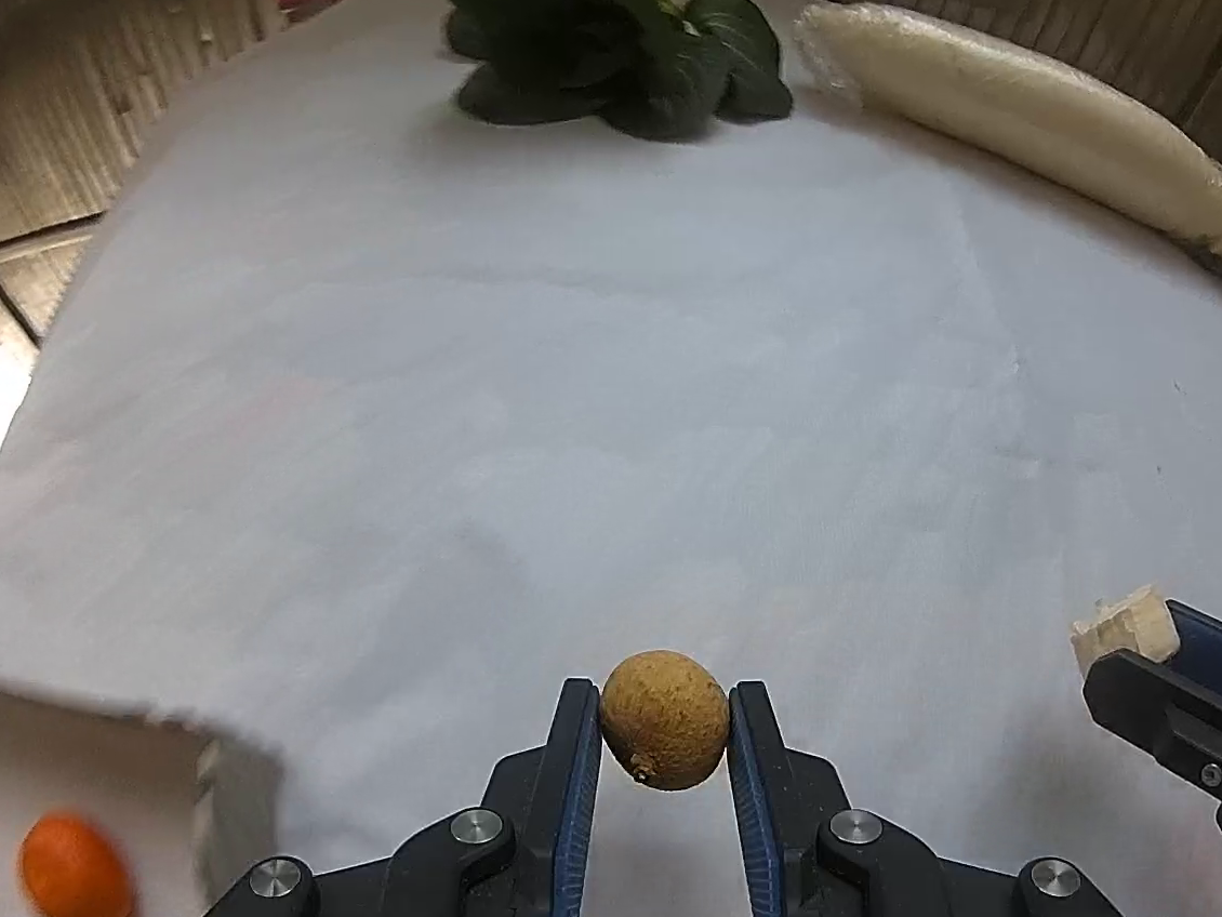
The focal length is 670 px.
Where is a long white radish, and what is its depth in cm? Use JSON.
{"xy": [1032, 109], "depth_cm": 24.3}
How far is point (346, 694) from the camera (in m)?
0.148
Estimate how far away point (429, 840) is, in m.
0.074
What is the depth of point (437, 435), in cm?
18.0
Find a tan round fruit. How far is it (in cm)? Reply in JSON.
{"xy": [665, 709], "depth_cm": 10.8}
